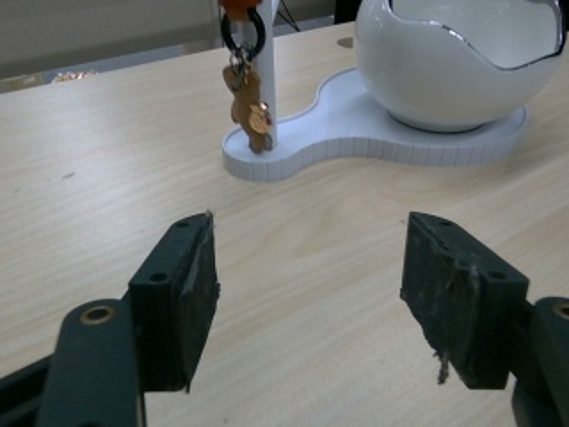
Measure how far point (240, 276) and the keys at pixel (249, 98) are from each other. As the crow flies, point (240, 276) to the keys at pixel (249, 98) is 10.8 cm.
Does point (480, 41) lie farther from the camera than the keys at pixel (249, 98)? (yes/no) yes
Tell me the distance from the camera to point (313, 244). The depth of point (313, 244) is 21.3 cm.
